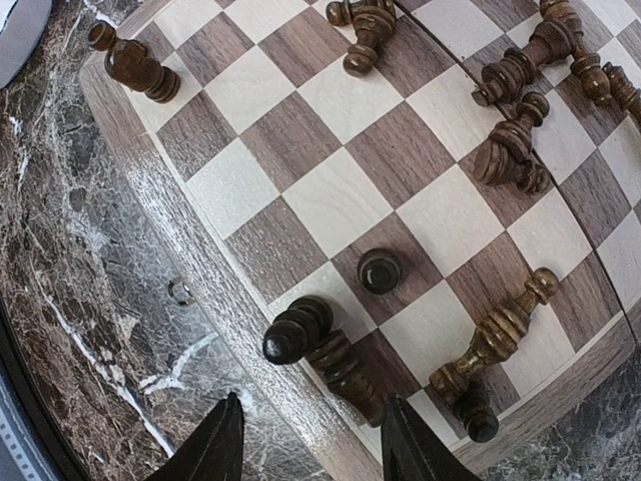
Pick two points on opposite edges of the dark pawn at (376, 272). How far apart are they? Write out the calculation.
Real size ~ 1.2 cm
Endpoints: (358, 272), (401, 272)
Size in the image = 401 - 358 = 43 px
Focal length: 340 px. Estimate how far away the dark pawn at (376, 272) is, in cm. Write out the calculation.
Distance from the camera = focal length * real size / size in the image = 340 * 1.2 / 43 = 9.5 cm
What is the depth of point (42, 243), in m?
0.185
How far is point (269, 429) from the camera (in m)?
0.155
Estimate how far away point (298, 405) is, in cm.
12.7
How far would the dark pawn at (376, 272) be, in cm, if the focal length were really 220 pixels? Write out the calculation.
Distance from the camera = focal length * real size / size in the image = 220 * 1.2 / 43 = 6.1 cm
